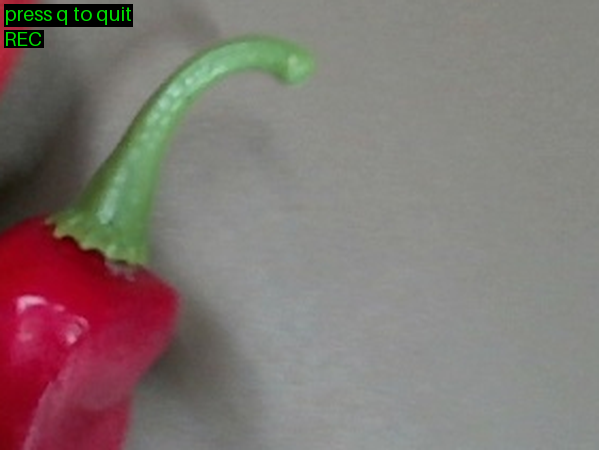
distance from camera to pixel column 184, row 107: 146mm
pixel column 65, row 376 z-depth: 126mm
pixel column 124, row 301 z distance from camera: 133mm
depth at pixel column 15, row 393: 124mm
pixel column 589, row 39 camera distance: 205mm
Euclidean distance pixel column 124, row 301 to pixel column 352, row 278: 72mm
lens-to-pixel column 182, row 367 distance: 179mm
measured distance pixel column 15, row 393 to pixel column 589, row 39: 156mm
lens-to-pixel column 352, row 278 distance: 192mm
